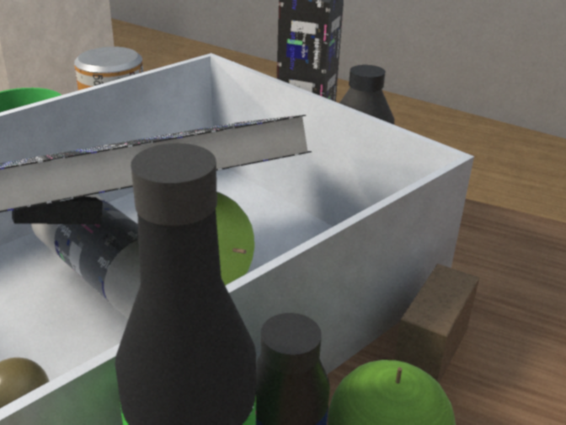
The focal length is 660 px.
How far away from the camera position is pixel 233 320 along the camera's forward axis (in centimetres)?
26.6

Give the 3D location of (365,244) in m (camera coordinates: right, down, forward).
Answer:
(0.053, 0.021, 0.428)

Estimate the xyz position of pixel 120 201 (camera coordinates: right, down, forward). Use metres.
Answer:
(-0.160, -0.011, 0.643)

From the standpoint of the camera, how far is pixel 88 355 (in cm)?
46.5

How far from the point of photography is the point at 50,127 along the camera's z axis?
56.3cm

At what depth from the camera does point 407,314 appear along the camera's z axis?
0.44 meters

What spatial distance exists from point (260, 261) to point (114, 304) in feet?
0.46

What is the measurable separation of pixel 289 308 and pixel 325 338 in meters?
0.06

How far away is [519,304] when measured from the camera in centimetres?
53.5

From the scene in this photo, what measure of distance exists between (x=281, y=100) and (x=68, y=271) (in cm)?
24.1

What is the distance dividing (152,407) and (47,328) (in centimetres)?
26.0

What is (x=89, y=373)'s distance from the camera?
0.975 feet

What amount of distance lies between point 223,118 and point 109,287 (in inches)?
10.38

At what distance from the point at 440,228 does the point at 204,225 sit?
29.9 cm

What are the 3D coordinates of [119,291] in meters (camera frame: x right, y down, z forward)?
(-0.116, 0.056, 0.465)

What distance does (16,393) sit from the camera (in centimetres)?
38.8

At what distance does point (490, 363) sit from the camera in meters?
0.48

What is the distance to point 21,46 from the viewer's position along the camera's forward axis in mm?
2174
